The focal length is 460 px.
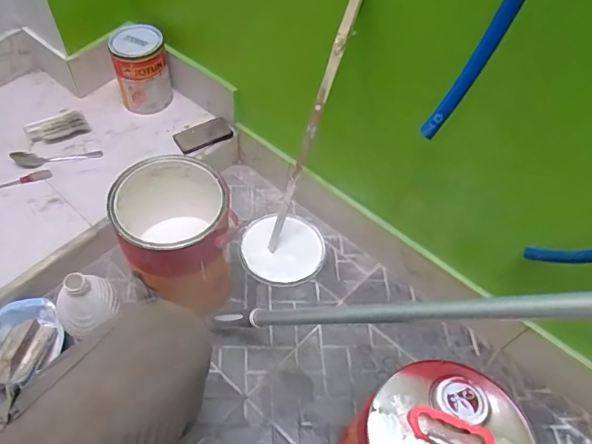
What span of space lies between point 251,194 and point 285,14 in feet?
1.17

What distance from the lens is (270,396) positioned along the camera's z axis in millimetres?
710

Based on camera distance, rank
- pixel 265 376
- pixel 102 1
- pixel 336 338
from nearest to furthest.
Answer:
pixel 265 376
pixel 336 338
pixel 102 1

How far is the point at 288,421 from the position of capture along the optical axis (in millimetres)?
708

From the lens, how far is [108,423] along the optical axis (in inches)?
14.10

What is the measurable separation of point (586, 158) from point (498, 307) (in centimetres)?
31.7

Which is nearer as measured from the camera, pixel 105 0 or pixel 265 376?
pixel 265 376

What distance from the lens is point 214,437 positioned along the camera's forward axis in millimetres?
661

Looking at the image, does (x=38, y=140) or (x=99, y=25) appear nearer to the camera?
(x=38, y=140)

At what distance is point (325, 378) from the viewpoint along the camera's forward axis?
2.432ft

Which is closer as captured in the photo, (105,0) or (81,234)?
(81,234)

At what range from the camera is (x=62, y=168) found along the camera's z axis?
0.87 metres

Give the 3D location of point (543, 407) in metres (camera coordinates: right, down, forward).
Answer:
(0.397, 0.304, 0.764)

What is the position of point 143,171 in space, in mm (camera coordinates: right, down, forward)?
(-236, -77, 690)

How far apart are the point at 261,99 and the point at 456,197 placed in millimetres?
646

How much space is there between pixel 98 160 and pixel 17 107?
0.26 meters

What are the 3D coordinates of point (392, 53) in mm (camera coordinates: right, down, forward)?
(128, -230, 687)

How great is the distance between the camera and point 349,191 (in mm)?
849

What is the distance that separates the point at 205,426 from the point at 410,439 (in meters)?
0.33

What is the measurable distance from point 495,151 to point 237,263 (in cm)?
45.8

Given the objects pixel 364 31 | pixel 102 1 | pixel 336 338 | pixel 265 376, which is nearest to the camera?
pixel 364 31

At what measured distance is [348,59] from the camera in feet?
2.27

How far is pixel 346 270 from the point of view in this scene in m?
0.88
